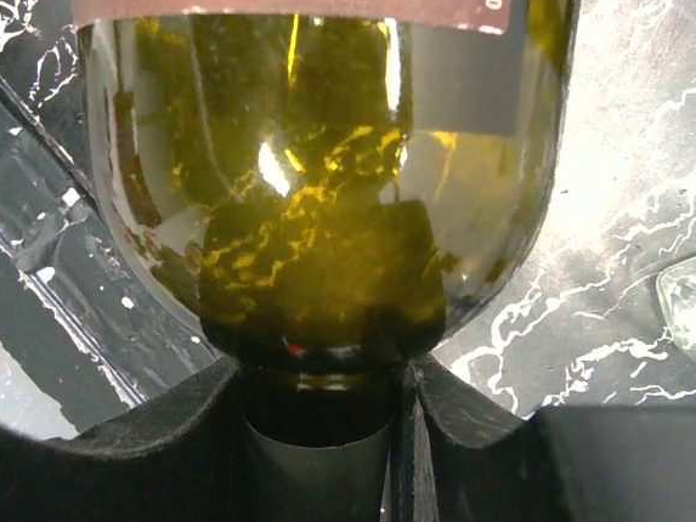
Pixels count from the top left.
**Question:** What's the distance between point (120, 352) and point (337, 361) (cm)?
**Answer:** 31 cm

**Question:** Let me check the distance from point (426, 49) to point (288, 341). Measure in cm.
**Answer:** 4 cm

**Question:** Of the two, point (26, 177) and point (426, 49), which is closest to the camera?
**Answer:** point (426, 49)

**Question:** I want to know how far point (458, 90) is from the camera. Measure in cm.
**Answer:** 6 cm

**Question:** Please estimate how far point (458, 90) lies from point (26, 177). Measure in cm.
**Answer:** 35 cm

